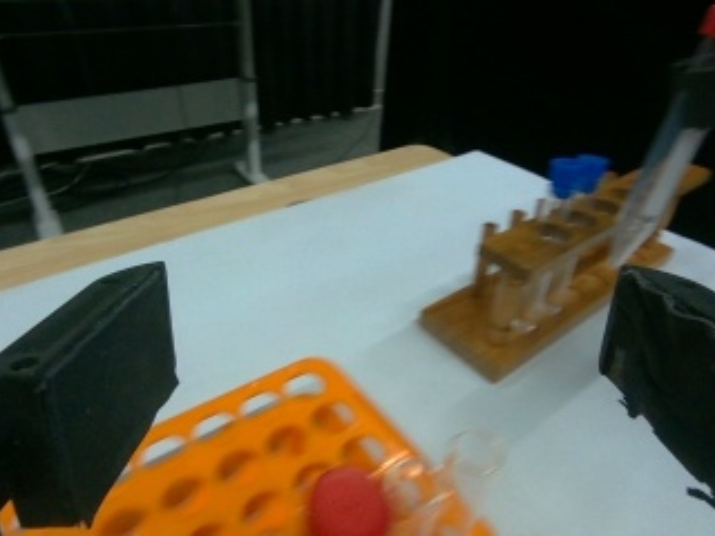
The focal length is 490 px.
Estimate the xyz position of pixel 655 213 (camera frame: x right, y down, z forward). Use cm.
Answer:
(13.9, -2.5, 22.9)

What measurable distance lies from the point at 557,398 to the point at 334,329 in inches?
5.77

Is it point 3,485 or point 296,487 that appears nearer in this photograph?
point 3,485

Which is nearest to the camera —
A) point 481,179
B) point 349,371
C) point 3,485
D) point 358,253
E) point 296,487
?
point 3,485

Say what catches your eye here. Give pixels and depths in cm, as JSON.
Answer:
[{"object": "tube", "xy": [349, 503], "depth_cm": 10.8}, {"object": "wooden rack", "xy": [526, 302], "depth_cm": 31.1}]

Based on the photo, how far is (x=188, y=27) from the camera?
1.89 meters

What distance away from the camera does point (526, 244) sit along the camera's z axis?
0.28m

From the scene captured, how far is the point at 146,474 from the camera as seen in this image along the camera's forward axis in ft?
0.62

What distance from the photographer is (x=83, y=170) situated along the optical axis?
191.7 centimetres

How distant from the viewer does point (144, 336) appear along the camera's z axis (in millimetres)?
83

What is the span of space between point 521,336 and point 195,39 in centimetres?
201.8

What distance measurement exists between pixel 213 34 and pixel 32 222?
1017 mm

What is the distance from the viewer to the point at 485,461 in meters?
0.14

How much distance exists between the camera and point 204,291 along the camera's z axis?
1.177 ft

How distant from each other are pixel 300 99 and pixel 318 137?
224 mm

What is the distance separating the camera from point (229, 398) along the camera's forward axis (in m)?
0.22

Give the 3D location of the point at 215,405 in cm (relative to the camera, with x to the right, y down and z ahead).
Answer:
(-6.4, 6.2, 21.5)

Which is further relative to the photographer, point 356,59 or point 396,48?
point 356,59
